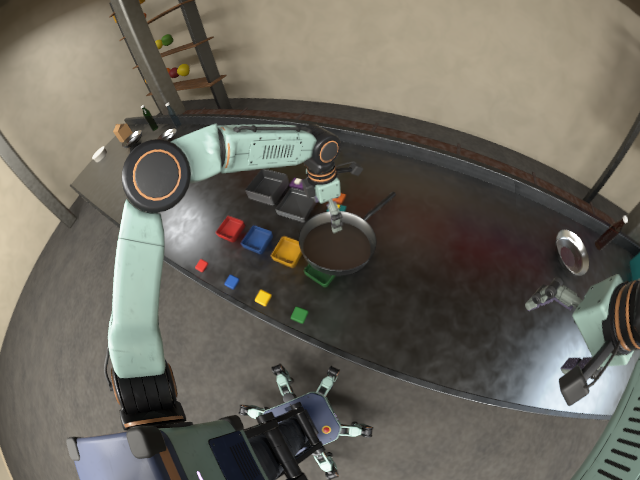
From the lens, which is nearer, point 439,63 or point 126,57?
point 439,63

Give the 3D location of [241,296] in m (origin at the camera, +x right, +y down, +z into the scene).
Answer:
(-0.293, 0.211, 0.890)

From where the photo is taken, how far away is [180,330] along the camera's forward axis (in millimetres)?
1742

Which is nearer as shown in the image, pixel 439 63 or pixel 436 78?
pixel 439 63

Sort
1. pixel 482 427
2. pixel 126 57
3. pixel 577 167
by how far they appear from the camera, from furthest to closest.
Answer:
pixel 126 57
pixel 577 167
pixel 482 427

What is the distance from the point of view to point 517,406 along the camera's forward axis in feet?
1.742

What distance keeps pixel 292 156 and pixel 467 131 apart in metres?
3.201

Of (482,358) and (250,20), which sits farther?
(250,20)

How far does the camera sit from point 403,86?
2584mm

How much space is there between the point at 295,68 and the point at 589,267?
379.6 cm

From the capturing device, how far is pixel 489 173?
1.005 meters

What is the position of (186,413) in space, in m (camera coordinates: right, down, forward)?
(-0.996, 1.294, 1.375)

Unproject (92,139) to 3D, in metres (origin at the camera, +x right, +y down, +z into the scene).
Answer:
(-4.344, -1.919, 3.120)

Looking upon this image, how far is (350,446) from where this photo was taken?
120.7 cm

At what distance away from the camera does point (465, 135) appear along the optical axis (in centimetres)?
263.6

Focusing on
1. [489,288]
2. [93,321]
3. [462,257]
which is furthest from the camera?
[93,321]

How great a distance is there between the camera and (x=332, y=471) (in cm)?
95.8

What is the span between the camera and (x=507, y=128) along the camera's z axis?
2.278m

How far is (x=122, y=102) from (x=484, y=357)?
615.1cm

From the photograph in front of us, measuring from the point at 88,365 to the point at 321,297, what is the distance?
271.9 cm

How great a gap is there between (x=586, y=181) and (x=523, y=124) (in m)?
1.355

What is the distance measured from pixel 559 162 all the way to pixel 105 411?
581.4 cm

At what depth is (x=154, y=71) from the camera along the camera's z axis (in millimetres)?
2000
